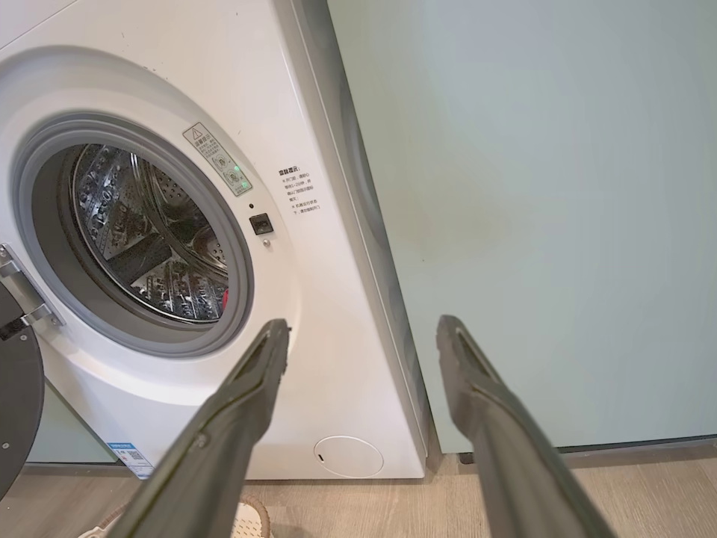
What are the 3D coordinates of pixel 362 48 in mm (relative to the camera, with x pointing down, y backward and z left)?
(-183, -303, -4)

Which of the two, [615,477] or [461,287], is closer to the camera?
[461,287]

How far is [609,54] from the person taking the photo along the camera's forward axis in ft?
0.93

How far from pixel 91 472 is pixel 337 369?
77.2cm

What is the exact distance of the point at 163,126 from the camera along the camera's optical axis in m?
0.37

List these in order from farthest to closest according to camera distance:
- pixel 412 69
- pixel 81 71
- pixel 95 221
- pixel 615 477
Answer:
1. pixel 95 221
2. pixel 615 477
3. pixel 81 71
4. pixel 412 69

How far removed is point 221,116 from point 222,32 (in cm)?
6.9

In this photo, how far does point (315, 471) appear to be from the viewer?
23.72 inches

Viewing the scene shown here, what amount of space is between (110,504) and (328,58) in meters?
0.92

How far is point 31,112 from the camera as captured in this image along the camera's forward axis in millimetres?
387

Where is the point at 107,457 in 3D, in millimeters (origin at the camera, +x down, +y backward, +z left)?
(376, -712, 500)

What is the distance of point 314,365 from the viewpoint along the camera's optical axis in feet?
1.58

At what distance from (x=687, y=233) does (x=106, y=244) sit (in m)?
0.85

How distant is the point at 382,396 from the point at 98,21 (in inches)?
19.89

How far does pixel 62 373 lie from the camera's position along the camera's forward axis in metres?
0.59

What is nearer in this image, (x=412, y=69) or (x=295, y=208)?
(x=412, y=69)

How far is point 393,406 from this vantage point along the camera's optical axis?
1.625 ft

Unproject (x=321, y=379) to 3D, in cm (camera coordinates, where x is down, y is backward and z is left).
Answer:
(15.0, -49.1, 4.9)

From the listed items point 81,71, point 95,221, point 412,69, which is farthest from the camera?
point 95,221

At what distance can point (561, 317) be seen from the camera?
40.1 centimetres

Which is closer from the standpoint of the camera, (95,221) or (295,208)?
(295,208)

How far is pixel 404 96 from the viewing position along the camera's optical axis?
316mm

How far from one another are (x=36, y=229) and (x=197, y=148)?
282 mm
